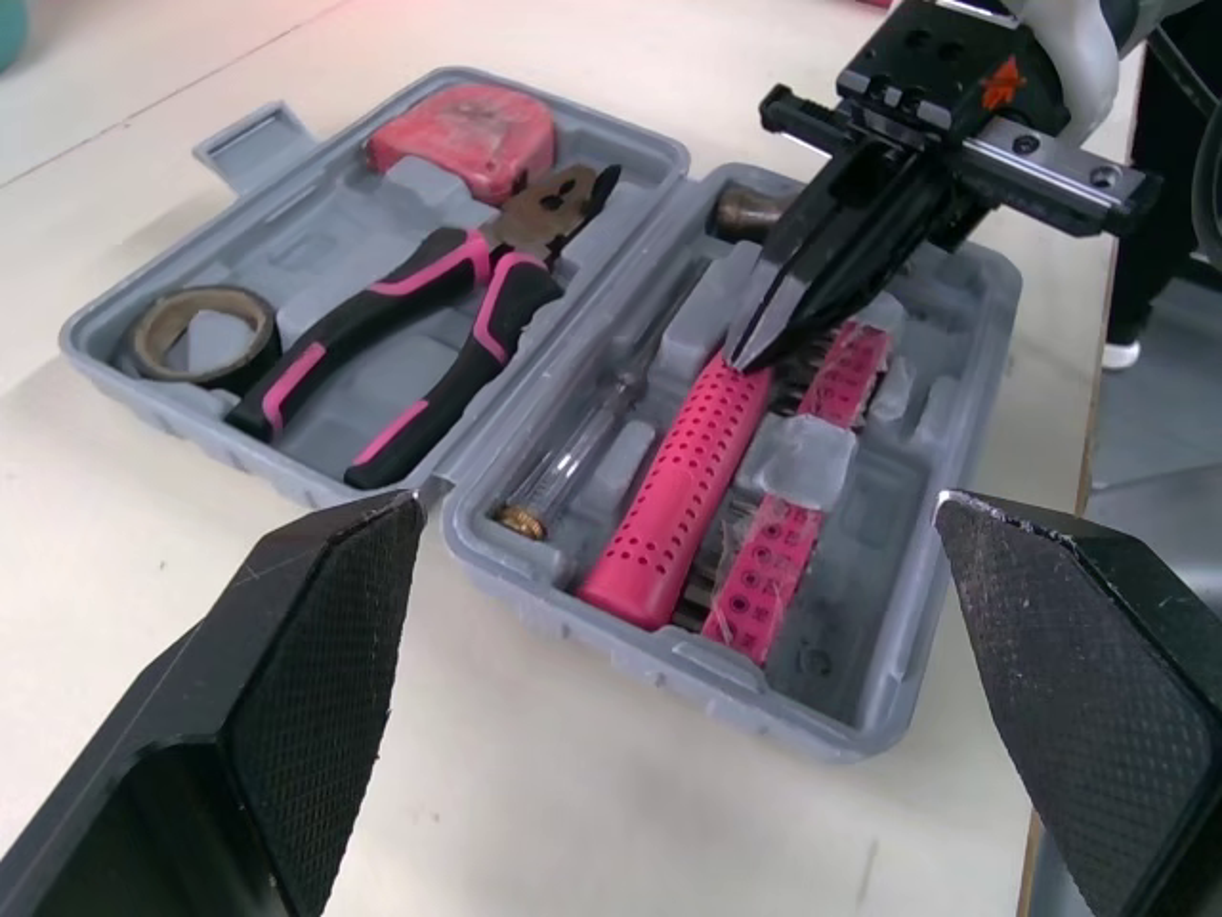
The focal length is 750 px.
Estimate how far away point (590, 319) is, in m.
0.23
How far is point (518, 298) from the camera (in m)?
0.24
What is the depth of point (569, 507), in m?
0.20
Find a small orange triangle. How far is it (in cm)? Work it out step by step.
Location: (997, 79)
Edge pixels: (982, 106), (1019, 70)
Span in the image = sqrt((1019 - 982)^2 + (106 - 70)^2) = 52 px
Physical span ≈ 1.3 cm
Depth = focal length * physical span / span in the image = 750 * 1.3 / 52 = 18.8 cm
